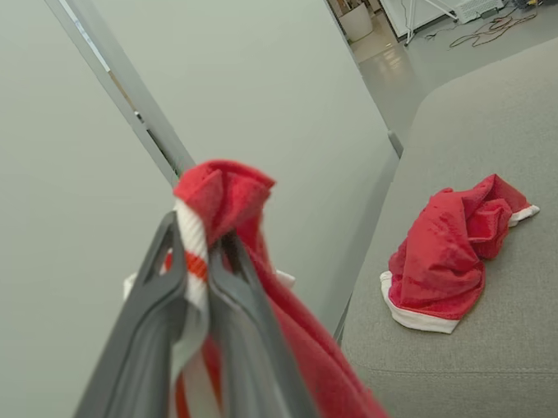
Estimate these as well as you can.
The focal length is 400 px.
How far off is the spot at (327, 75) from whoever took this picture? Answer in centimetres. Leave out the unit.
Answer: 132.8
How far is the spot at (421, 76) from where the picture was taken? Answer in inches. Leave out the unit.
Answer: 129.1
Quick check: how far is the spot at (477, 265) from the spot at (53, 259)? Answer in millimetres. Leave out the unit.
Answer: 566
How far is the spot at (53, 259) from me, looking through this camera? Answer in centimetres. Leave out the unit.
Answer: 51.8
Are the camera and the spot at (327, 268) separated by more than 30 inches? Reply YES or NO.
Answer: YES.
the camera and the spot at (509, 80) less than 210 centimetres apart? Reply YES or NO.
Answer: YES.
